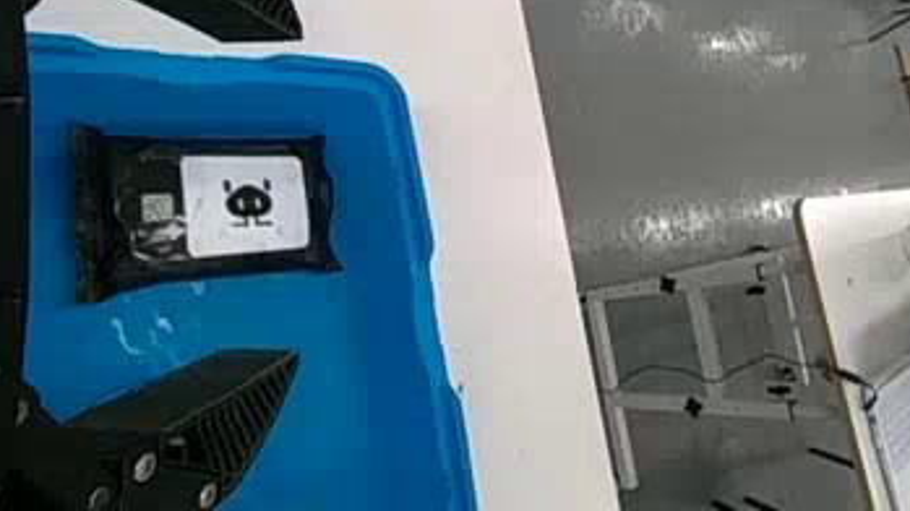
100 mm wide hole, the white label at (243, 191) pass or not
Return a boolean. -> true
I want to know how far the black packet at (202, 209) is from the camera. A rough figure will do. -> 313 mm
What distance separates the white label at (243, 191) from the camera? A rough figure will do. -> 328 mm
